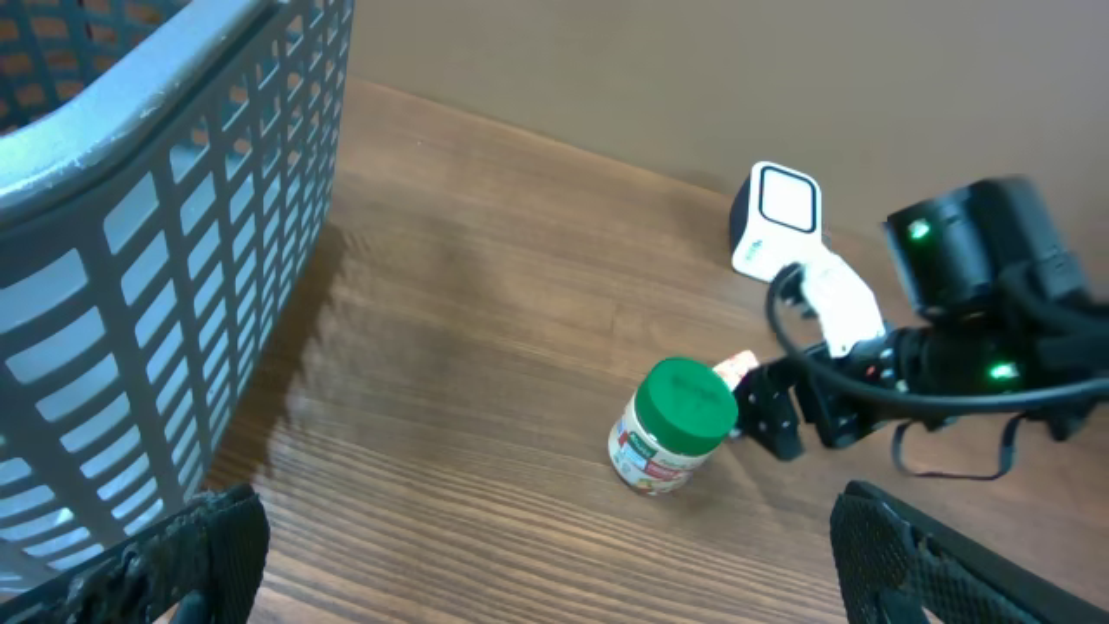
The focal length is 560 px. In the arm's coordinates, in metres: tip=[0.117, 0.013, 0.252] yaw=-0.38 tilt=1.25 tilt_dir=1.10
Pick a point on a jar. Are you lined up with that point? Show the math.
Jar: pixel (676, 423)
Where the gripper would land if it went straight down: below the picture
Gap right in the picture ~ 0.133 m
Gap up in the picture ~ 0.160 m
Picture right, in the arm's axes = (cos(yaw), sin(yaw)) = (cos(-0.38), sin(-0.38)) = (0.929, -0.371)
Picture up, in the arm's axes = (-sin(yaw), cos(yaw)) = (0.371, 0.929)
Move = gap right * picture right + gap up * picture up = 0.133 * (0.929, -0.371) + 0.160 * (0.371, 0.929) = (0.183, 0.099) m
New position = tip + move = (0.117, 0.013) + (0.183, 0.099) = (0.300, 0.112) m
Distance to move = sqrt(0.183**2 + 0.099**2) = 0.208 m
Lined up (within 0.02 m)? 0.208 >= 0.02, so no
